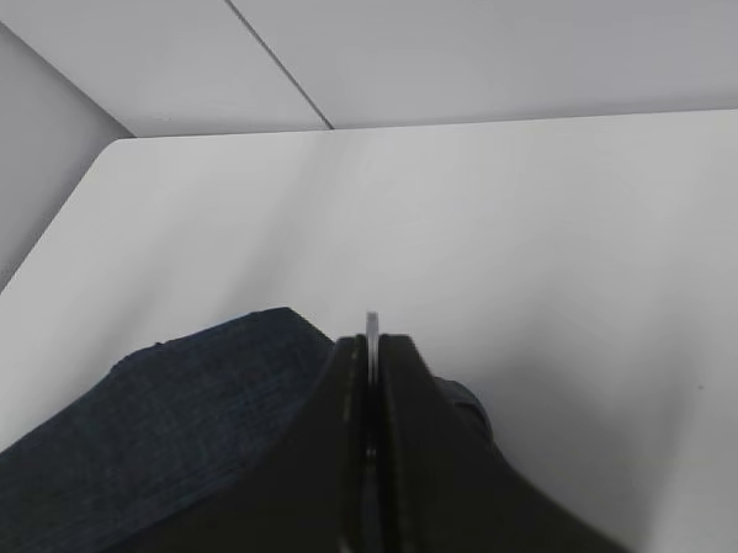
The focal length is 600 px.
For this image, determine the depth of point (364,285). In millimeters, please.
Estimated at 431 millimeters.
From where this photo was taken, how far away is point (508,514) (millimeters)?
Depth: 65 millimeters.
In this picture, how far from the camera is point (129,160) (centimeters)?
77.4 centimeters or so.
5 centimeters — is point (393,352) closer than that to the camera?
no
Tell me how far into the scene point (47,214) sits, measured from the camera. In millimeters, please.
790 millimeters.
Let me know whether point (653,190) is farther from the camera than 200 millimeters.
yes
